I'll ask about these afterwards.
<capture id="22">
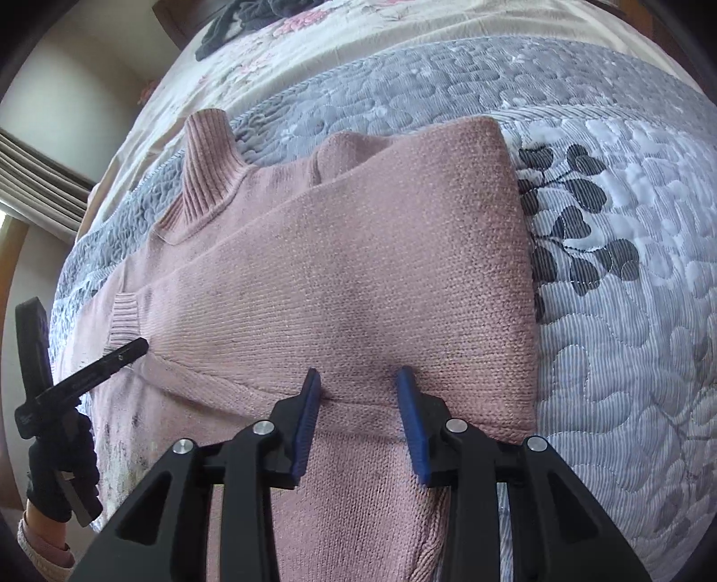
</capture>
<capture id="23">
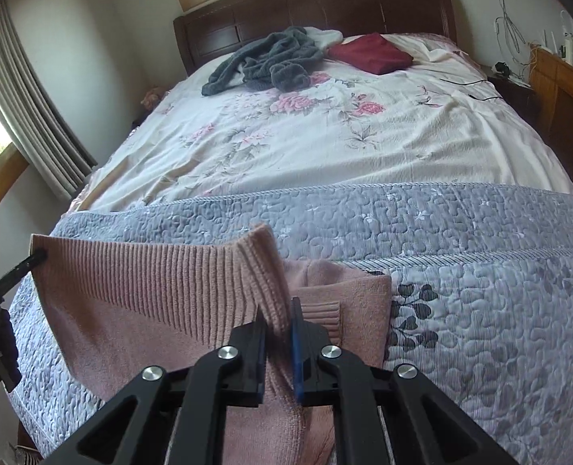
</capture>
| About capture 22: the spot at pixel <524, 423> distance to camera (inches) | 3.3 |
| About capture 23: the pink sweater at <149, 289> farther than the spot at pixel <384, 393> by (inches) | 3.1 |
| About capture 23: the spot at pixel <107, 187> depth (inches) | 28.1 |
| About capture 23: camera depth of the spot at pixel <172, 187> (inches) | 23.2 |
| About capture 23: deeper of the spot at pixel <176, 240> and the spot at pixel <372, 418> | spot at pixel <176, 240> |
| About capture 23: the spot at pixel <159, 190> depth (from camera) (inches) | 23.2 |
